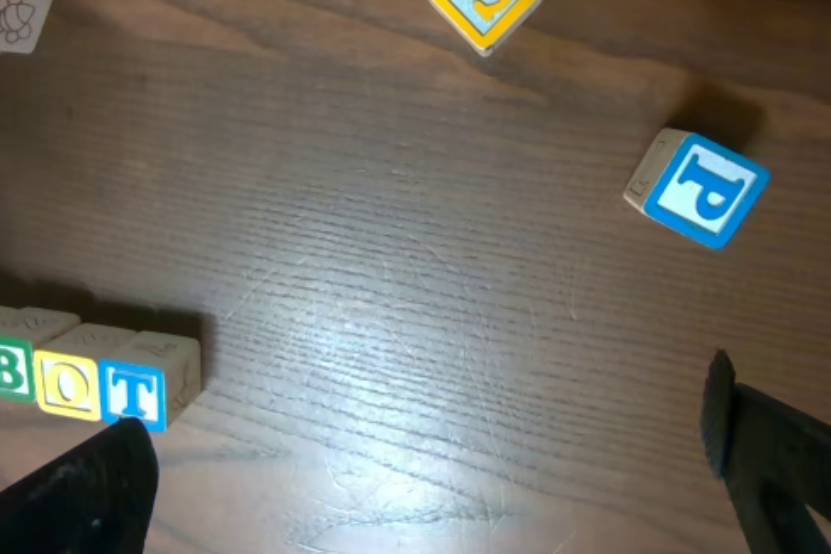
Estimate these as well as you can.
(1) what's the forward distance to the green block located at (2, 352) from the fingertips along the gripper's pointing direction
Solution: 11.9 cm
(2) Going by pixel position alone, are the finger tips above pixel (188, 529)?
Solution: yes
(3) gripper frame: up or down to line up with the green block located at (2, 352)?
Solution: down
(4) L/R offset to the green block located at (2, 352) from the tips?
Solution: left 17.6 cm
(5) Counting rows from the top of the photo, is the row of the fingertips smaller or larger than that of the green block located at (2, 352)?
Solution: larger
